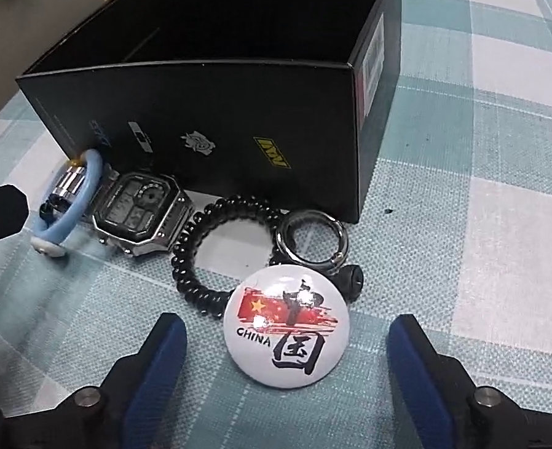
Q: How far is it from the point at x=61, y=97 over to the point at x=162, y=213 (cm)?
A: Roughly 8cm in a straight line.
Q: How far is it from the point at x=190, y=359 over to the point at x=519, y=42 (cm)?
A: Roughly 29cm in a straight line.
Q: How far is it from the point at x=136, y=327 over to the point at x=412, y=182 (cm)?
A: Roughly 13cm in a straight line.
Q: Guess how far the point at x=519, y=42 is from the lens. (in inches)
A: That's 8in.
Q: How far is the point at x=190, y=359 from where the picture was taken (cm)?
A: Its depth is about 13cm.
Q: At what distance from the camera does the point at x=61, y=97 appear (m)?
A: Its depth is about 0.15m.
